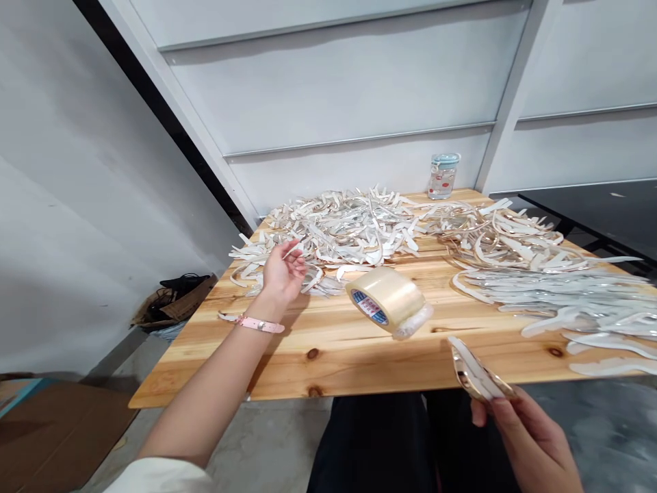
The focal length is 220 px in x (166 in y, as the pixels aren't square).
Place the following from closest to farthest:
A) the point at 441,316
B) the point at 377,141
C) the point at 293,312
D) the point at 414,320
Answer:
the point at 414,320 → the point at 441,316 → the point at 293,312 → the point at 377,141

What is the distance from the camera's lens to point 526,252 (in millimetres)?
349

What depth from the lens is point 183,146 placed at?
1253mm

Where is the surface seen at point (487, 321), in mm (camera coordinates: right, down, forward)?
(239, 150, 300)

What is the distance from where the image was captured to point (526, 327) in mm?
277

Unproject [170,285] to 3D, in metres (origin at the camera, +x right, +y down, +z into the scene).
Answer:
(-0.889, 0.296, 1.342)

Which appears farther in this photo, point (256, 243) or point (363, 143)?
point (363, 143)

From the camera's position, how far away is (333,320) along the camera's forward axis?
355 millimetres

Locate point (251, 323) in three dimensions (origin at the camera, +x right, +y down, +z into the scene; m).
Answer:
(-0.095, 0.132, 0.289)

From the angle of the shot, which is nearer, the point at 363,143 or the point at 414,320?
the point at 414,320

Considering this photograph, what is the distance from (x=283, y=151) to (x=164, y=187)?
78.6 cm

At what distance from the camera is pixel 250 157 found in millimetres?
759

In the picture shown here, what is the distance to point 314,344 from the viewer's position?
32.4cm

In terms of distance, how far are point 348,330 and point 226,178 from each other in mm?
729

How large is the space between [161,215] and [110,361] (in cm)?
102.7

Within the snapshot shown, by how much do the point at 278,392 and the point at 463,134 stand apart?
95.6cm

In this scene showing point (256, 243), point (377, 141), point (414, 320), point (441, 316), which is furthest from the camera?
point (377, 141)

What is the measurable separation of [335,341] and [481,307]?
9.47 inches

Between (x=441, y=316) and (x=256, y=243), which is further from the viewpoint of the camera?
(x=256, y=243)

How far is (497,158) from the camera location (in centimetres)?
63.7

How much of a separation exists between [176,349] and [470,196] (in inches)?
37.58

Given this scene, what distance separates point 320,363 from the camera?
0.299 m

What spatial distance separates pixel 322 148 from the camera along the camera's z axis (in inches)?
28.52
